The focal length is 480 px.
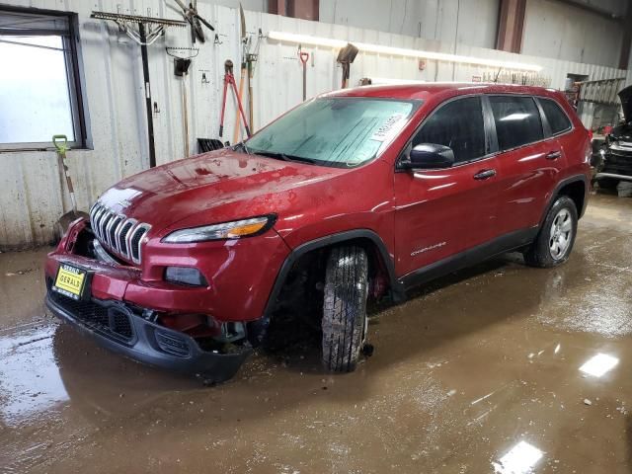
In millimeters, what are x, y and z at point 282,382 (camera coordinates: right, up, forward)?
(-182, -799, 2607)

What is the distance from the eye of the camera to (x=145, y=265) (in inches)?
86.4

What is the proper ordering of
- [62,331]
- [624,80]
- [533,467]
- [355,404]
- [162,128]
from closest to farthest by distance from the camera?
[533,467], [355,404], [62,331], [162,128], [624,80]

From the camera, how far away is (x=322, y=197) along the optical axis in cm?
244

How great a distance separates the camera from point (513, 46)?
1153 centimetres

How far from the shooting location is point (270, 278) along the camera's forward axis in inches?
89.3

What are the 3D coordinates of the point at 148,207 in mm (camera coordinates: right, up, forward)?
(-839, 146, 2381)

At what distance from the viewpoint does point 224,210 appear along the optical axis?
2232mm

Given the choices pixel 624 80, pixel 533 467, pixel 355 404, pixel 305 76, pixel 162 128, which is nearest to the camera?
pixel 533 467

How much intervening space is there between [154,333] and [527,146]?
9.90 ft

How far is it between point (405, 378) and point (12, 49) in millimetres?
4703

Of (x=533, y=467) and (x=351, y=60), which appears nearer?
(x=533, y=467)

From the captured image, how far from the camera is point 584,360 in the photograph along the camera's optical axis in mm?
2865

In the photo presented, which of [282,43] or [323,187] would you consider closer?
[323,187]

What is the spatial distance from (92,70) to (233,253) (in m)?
3.69

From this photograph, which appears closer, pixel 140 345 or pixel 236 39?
pixel 140 345

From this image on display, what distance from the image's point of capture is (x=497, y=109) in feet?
11.5

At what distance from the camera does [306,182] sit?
8.15 feet

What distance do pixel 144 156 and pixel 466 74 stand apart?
6.65 metres

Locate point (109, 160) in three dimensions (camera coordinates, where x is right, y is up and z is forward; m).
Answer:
(-2.22, 0.82, 5.11)

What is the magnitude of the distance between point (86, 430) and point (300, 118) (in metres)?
2.39

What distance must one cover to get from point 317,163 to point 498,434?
66.8 inches

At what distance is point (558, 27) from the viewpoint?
13.4 m
